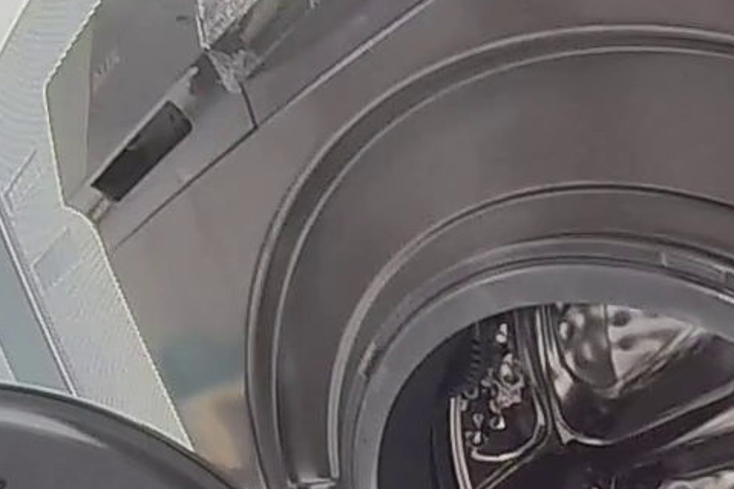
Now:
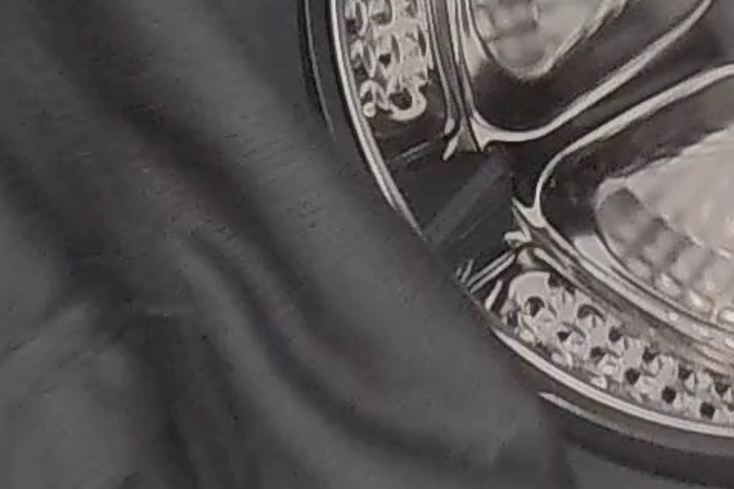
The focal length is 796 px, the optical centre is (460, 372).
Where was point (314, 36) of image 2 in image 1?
[442, 470]
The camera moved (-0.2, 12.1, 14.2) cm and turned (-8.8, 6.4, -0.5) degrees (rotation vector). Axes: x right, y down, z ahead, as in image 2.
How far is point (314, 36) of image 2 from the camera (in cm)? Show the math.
In image 1: (442, 470)
Lens distortion: too large to triangulate
Estimated depth: about 30.2 cm
